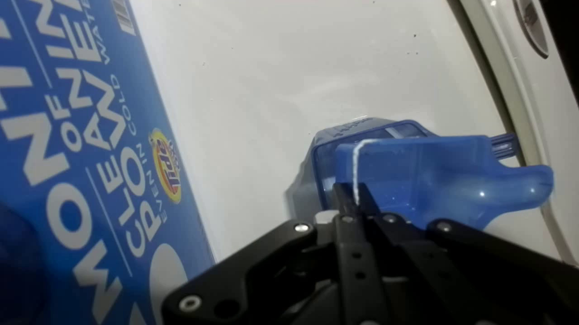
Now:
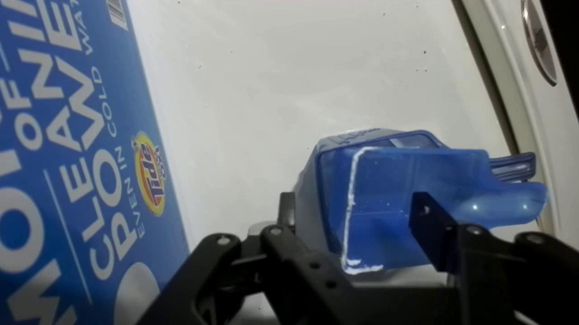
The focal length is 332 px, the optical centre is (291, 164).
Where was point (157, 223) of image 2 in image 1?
[177, 209]
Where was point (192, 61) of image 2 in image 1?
[196, 59]
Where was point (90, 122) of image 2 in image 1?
[115, 124]
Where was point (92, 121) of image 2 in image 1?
[116, 123]
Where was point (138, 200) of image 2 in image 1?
[159, 189]
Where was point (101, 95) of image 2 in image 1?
[120, 99]
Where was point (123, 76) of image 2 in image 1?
[136, 80]
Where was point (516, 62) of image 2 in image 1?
[505, 38]
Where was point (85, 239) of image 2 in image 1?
[121, 223]
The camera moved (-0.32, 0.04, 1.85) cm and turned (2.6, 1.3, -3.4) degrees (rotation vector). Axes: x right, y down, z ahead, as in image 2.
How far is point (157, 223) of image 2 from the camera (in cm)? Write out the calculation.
Same point in image 1: (177, 209)
Lens distortion: small
Without the rotation = (177, 209) rotated by (-2.6, -1.3, 3.4) degrees = (165, 218)
Shift in x = 165 - 157 = 8 px, too small to triangulate
Depth by eye ≈ 18.5 cm
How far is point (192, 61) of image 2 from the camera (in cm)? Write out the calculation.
Same point in image 1: (196, 59)
Lens distortion: small
Without the rotation = (196, 59) rotated by (-2.6, -1.3, 3.4) degrees = (195, 69)
Shift in y = 69 - 61 = 8 px, too small to triangulate
Depth by eye ≈ 22.7 cm
